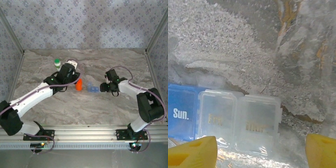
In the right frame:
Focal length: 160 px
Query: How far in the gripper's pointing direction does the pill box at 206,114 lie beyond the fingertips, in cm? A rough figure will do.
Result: Around 2 cm forward.
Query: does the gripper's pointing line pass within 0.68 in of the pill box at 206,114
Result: Nope
